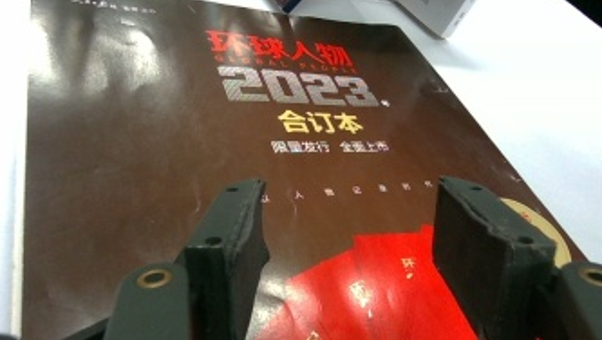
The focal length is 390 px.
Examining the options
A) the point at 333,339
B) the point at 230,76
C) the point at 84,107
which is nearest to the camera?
the point at 333,339

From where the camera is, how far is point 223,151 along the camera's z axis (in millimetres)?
140

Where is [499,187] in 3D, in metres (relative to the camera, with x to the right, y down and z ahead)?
(0.096, 0.008, 0.184)

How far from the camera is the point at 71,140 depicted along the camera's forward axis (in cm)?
12.3

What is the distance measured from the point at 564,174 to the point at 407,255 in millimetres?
148

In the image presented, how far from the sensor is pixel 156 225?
0.113 metres

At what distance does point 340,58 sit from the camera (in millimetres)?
211

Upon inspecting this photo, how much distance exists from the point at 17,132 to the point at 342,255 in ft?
0.361

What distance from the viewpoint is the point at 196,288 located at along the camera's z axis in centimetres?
6.7

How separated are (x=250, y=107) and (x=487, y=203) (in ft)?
0.340

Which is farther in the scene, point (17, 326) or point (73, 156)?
point (73, 156)

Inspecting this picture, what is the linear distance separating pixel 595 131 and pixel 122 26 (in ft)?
1.034

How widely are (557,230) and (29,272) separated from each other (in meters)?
0.200

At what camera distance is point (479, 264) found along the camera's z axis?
0.076m

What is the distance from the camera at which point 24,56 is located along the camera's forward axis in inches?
5.80

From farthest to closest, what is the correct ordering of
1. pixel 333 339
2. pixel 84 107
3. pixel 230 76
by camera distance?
pixel 230 76
pixel 84 107
pixel 333 339

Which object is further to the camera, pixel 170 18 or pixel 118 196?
pixel 170 18

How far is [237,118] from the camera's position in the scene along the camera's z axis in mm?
154

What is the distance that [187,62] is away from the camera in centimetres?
16.6

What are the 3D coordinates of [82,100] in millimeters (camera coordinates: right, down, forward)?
(-73, -23, 135)

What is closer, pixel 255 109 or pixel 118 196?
pixel 118 196

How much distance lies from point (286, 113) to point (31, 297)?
0.107 metres

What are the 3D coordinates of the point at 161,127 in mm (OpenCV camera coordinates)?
(-48, -15, 138)
